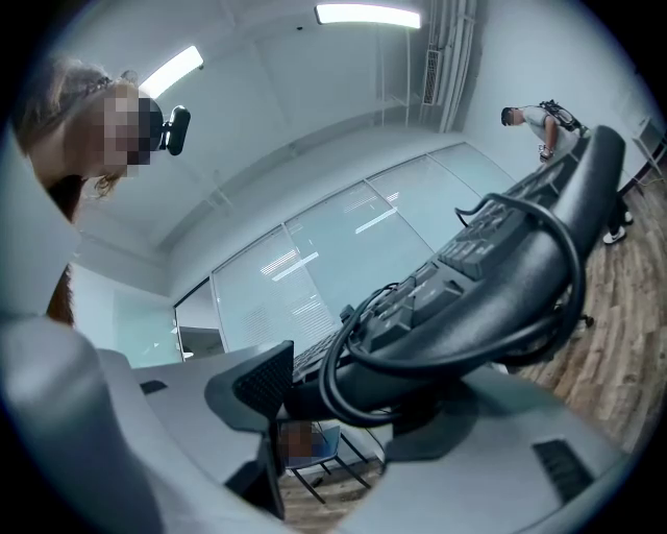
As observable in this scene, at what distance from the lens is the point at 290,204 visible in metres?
1.36

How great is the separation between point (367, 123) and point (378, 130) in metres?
0.17

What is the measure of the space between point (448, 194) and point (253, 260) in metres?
1.92

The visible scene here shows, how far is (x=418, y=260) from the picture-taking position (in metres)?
1.10

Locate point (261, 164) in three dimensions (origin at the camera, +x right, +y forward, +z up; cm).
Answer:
(-86.2, 144.8, 114.1)

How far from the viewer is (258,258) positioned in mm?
1251

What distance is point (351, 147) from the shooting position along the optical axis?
1.53 metres

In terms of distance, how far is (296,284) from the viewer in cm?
114.8

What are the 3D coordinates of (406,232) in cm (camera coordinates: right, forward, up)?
(53.9, 118.3, 28.5)

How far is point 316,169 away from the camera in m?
1.47

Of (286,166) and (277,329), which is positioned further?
(286,166)

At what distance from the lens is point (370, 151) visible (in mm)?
1488

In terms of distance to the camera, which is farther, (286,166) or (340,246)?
(286,166)

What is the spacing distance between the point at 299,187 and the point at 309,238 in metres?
0.60

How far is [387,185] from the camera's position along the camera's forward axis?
135.5 centimetres

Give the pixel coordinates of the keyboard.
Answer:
(489, 281)

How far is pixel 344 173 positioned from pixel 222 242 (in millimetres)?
1376
